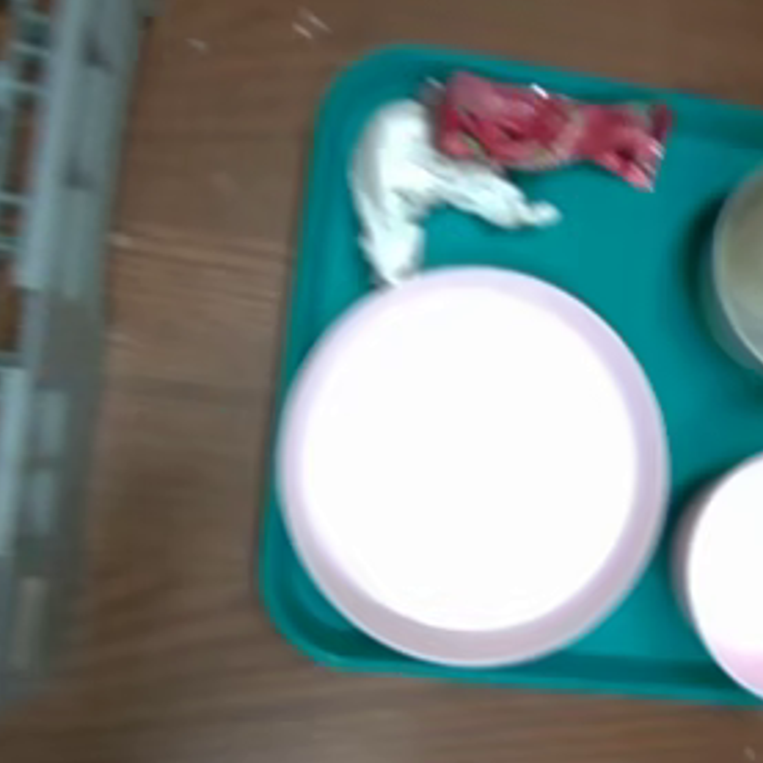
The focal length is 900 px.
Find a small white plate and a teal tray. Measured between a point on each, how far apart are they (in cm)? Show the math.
Small white plate: at (472, 425), depth ≈ 44.0 cm
Teal tray: at (618, 246), depth ≈ 46.5 cm
Gap in the image plane ≈ 12.0 cm
Depth gap = 46.5 - 44.0 = 2.5 cm
Distance = √(gap in the image plane² + depth gap²) = √(12.0² + 2.5²) = 12.3 cm
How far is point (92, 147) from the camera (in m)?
0.37
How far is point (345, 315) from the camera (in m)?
0.44
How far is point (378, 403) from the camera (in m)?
0.43
